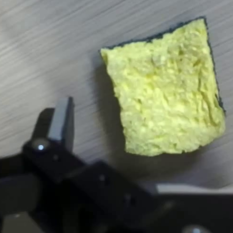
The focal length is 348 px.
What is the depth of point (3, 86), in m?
0.190
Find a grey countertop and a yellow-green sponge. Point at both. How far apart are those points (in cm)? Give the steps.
Grey countertop: at (1, 57), depth ≈ 18.3 cm
Yellow-green sponge: at (164, 89), depth ≈ 17.4 cm
Offset in the image plane ≈ 8.6 cm
Depth offset = 18.3 − 17.4 = 0.9 cm
Distance = √(offset in the image plane² + depth offset²) = √(8.6² + 0.9²) = 8.6 cm
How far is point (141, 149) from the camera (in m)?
0.184
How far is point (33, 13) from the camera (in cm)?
17.2
